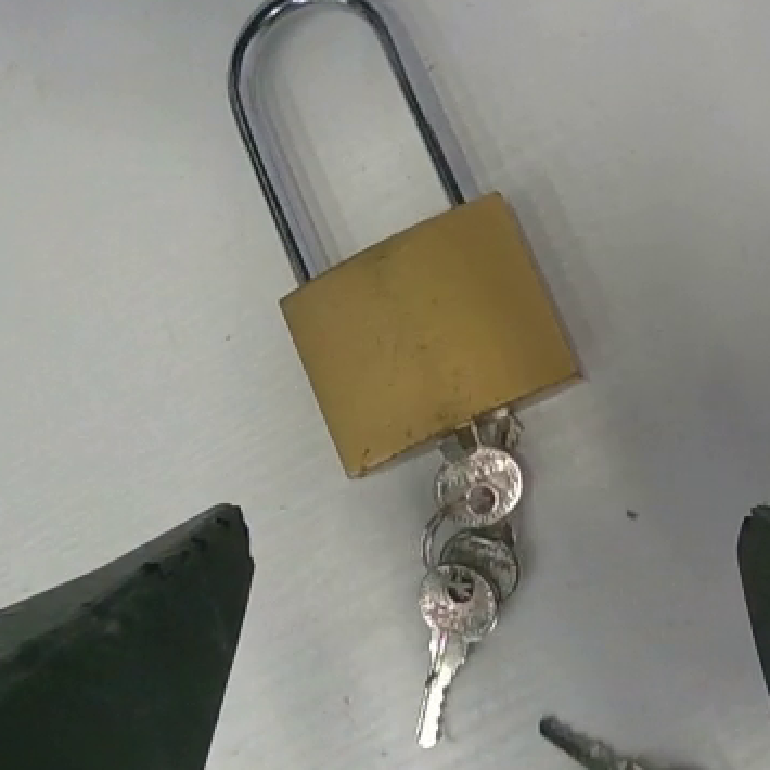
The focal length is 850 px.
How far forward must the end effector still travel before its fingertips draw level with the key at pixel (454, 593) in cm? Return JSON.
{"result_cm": 1.3}
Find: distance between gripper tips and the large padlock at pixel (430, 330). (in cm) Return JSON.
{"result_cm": 5.2}
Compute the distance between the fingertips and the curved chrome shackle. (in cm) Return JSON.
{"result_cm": 11.5}
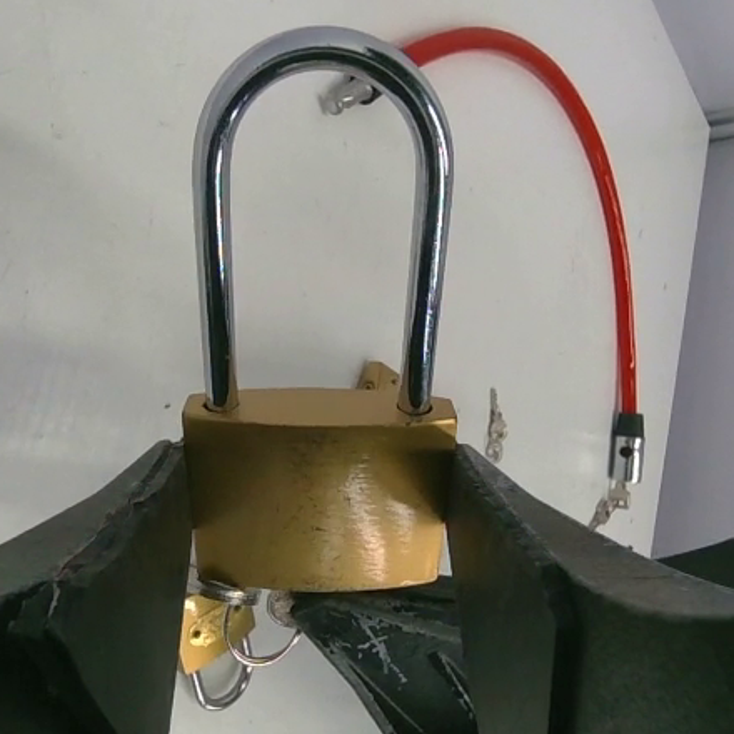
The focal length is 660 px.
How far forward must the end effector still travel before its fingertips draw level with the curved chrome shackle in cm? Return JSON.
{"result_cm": 2.5}
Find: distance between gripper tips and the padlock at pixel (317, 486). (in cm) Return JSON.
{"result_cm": 1.4}
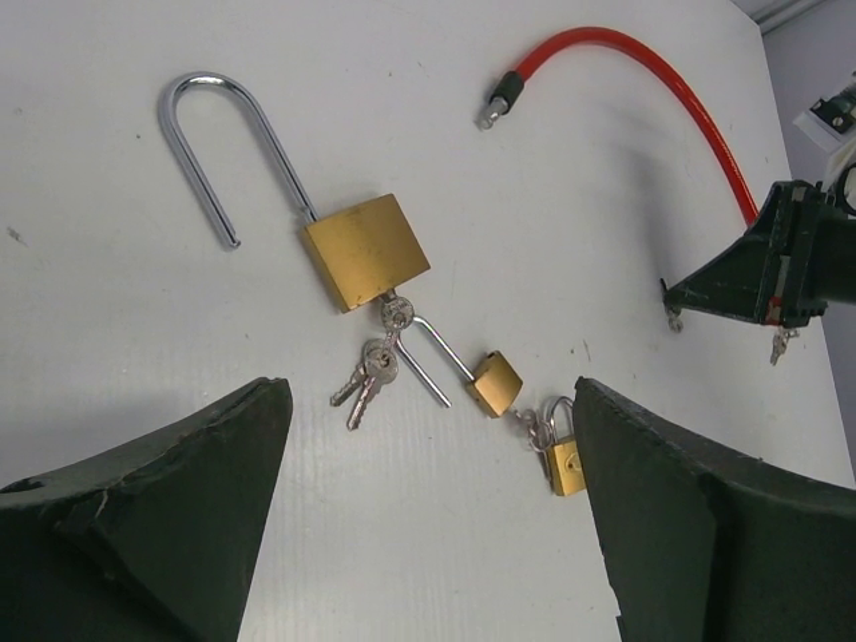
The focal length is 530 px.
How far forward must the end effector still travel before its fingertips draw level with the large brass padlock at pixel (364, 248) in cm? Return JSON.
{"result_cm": 11.0}
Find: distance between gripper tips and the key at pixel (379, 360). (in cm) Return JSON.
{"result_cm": 11.7}
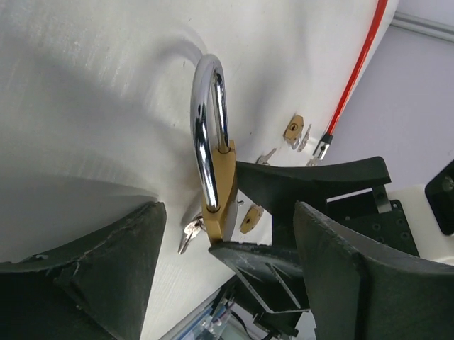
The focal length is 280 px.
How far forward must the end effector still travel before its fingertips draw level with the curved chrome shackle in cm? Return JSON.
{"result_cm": 1.3}
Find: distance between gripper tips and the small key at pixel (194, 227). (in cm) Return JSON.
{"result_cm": 7.2}
